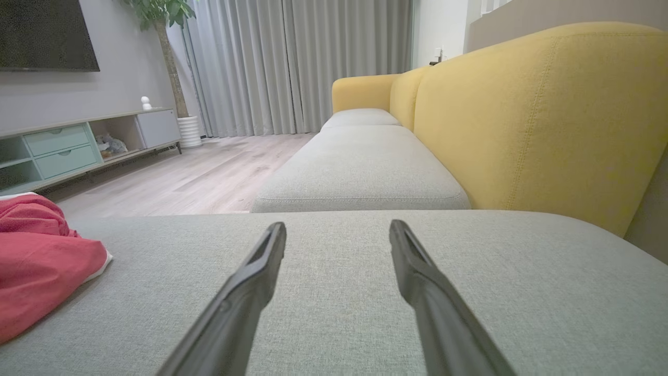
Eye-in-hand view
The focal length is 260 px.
Relative to the camera, the surface at (136, 121) sits at a depth of two hundred twenty-three centimetres.
The distance between the lens and the surface at (193, 152) is two hundred eighty-one centimetres.
Seen from the camera, the surface at (473, 140) lies at a depth of sixty-eight centimetres.
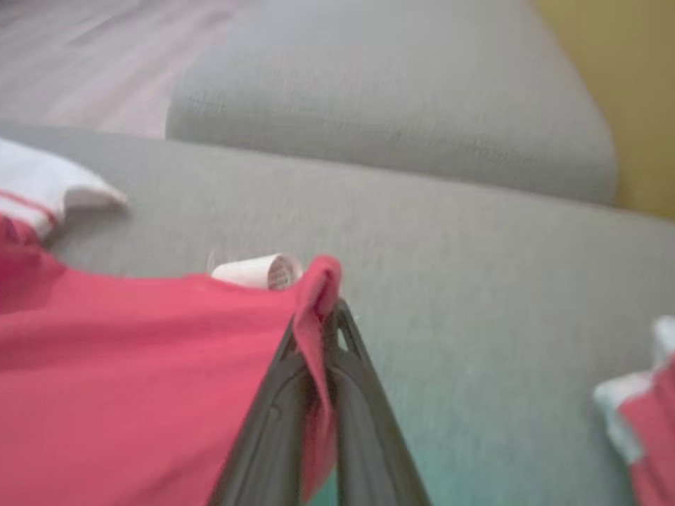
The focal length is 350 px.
Relative to the camera, the surface at (555, 468) sits at a depth of twelve centimetres.
The distance between the lens and the surface at (390, 161) is forty-two centimetres.
Seen from the camera, the surface at (614, 239) lies at a depth of twenty-three centimetres.
